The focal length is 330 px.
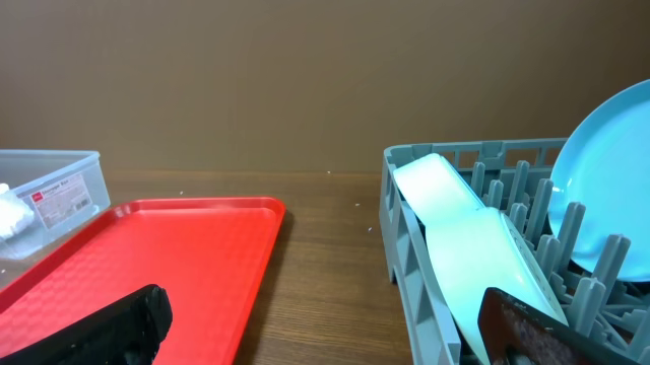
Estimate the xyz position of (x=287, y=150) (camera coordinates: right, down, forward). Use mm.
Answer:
(-66, -61, 646)

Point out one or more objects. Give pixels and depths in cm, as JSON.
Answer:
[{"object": "red tray", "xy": [153, 254], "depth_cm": 43.7}, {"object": "rack", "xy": [406, 254], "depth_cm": 27.6}]

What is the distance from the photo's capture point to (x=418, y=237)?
252mm

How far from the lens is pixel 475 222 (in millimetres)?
217

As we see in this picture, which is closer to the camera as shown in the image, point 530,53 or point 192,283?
point 192,283

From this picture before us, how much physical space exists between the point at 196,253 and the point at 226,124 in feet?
0.984

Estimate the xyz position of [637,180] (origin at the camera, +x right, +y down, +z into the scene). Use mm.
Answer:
(303, -1, 314)

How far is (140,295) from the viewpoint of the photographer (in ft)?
0.270

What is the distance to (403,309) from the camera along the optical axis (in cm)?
32.6

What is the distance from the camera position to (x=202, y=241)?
1.495ft

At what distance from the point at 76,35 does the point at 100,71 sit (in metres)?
0.071

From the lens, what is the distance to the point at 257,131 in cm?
64.1

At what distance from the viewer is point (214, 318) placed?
0.329m

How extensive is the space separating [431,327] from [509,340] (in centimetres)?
13.8

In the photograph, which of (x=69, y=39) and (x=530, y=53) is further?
(x=69, y=39)

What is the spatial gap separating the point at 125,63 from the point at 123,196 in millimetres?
256

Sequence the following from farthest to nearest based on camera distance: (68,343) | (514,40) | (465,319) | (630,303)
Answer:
(514,40)
(630,303)
(465,319)
(68,343)

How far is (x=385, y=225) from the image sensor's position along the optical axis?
0.417m
